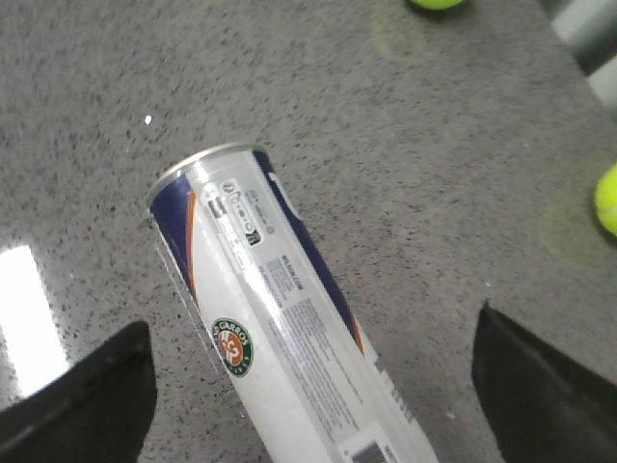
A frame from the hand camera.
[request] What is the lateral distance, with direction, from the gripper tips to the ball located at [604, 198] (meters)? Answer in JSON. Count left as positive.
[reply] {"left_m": -0.212}
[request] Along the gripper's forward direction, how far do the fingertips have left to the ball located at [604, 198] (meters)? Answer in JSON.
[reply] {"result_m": 0.235}
